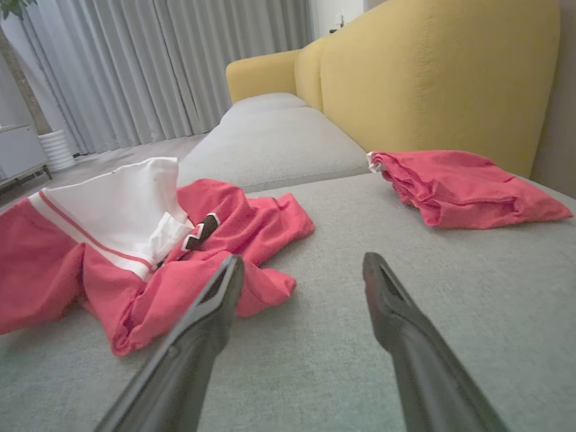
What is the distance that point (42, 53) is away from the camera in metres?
3.256

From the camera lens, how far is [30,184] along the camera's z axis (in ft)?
8.757

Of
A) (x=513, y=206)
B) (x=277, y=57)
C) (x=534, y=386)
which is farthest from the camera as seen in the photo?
(x=277, y=57)

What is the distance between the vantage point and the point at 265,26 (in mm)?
3308

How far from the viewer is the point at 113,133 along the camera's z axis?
11.921ft

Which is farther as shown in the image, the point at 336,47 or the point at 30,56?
the point at 30,56

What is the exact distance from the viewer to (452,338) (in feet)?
0.626

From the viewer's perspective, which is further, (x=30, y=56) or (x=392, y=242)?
(x=30, y=56)

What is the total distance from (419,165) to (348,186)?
12.7 centimetres

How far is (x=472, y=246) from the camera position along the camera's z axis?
27.0 centimetres

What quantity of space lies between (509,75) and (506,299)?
1.808ft

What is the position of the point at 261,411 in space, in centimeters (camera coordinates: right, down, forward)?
(-1.6, 11.9, 17.2)

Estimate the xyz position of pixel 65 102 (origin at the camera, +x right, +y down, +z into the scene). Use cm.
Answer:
(-250.3, -127.2, 345.8)

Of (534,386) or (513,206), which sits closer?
(534,386)

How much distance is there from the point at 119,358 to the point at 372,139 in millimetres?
779

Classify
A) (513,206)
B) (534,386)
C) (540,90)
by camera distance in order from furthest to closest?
(540,90) → (513,206) → (534,386)

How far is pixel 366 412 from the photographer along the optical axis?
16.1 centimetres

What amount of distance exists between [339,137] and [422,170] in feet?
1.915

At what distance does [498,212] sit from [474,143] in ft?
1.315

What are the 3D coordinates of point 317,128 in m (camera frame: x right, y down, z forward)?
(0.098, -0.291, 1.008)

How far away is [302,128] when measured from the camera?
3.362 feet

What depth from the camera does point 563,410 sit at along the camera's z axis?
14.2cm

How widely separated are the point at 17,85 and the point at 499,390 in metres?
4.133
